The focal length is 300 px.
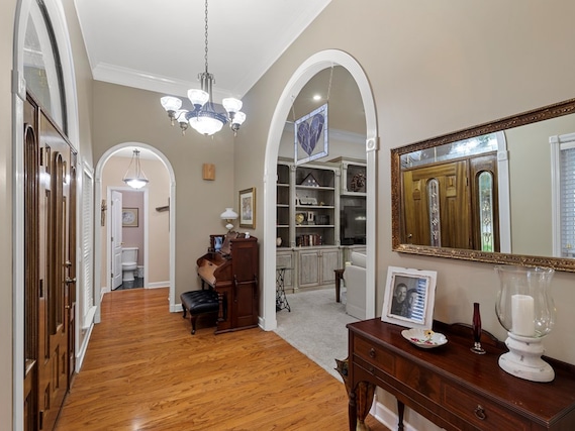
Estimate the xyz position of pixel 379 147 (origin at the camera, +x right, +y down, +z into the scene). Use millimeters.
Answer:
(692, -510, 2248)

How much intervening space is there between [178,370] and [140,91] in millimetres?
3864

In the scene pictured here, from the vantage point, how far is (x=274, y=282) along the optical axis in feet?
13.1

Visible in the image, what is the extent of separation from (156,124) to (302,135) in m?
2.49

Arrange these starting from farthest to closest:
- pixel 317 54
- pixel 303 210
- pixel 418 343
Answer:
pixel 303 210
pixel 317 54
pixel 418 343

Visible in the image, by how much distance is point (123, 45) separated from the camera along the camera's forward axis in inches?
146

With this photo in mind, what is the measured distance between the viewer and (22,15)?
141 centimetres

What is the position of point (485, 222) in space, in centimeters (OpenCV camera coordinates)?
(107, 4, 161)

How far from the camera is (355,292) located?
4414 millimetres

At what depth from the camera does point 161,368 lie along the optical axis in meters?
2.93

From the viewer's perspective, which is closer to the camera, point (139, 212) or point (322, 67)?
point (322, 67)

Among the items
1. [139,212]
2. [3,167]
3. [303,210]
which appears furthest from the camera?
[139,212]

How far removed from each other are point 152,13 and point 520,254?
3.81m

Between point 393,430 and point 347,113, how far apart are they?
184 inches

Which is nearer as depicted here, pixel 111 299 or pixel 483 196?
pixel 483 196

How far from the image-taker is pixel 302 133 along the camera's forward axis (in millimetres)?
3408

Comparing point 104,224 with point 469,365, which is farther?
point 104,224

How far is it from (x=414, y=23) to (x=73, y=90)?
2.82 metres

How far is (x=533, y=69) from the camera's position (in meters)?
1.41

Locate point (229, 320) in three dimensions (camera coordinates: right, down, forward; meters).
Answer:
(-0.75, 1.37, 3.91)

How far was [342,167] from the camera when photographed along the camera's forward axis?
21.3ft

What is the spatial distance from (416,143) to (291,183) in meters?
4.23

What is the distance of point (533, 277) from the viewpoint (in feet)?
4.20
